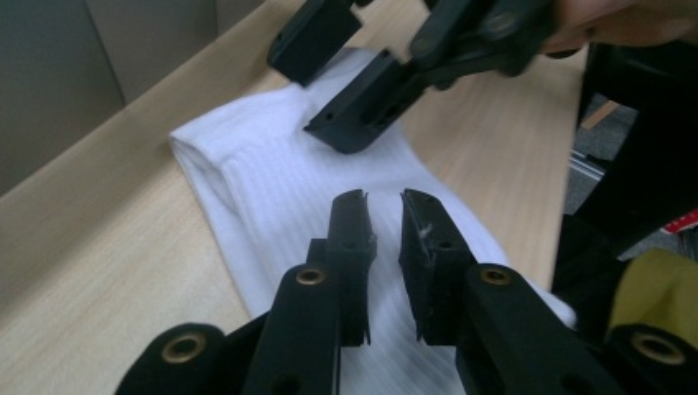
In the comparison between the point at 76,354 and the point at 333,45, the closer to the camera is the point at 76,354.
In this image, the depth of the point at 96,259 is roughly 12 cm.
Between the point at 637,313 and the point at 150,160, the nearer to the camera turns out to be the point at 150,160.
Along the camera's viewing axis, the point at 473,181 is 17 cm out.
